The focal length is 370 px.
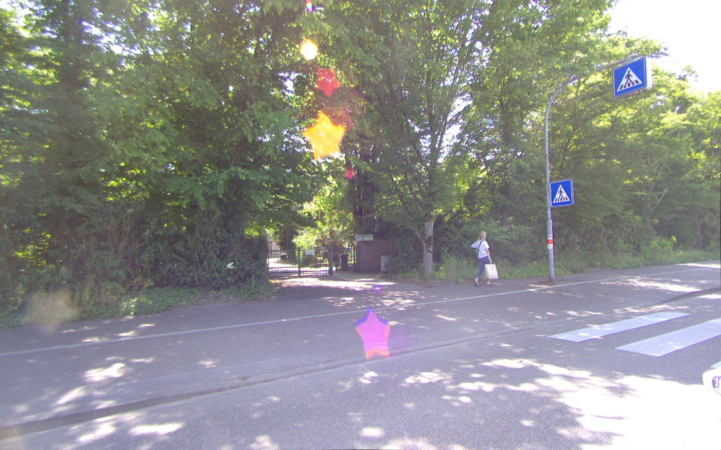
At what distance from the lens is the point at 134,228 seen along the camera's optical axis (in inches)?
356

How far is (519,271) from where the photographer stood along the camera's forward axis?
13.2 metres

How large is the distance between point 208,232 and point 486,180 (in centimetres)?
1066

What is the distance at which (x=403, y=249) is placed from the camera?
575 inches

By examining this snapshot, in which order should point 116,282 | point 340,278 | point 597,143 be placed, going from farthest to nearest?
point 597,143, point 340,278, point 116,282

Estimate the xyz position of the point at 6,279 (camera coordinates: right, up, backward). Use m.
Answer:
(-7.51, -1.04, -7.77)

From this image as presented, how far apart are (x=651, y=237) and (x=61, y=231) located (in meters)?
23.6

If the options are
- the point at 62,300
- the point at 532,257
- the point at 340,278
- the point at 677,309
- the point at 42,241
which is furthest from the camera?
the point at 532,257

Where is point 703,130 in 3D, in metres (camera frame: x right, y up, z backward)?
(27.71, 7.65, -30.12)

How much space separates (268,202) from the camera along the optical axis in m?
11.6

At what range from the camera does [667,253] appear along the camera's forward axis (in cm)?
1951

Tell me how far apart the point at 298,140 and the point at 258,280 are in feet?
12.8

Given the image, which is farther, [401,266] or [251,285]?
[401,266]

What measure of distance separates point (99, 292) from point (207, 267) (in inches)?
91.2

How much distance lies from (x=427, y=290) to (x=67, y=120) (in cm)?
944

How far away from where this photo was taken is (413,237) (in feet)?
47.6

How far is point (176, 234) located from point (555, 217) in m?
15.3

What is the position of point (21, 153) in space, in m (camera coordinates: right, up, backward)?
(-7.82, 1.63, -8.46)

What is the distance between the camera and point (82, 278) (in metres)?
8.19

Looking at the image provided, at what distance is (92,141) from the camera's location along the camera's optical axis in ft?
28.4

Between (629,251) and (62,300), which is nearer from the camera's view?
(62,300)

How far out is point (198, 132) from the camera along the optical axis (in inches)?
414

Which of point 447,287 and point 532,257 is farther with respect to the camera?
point 532,257
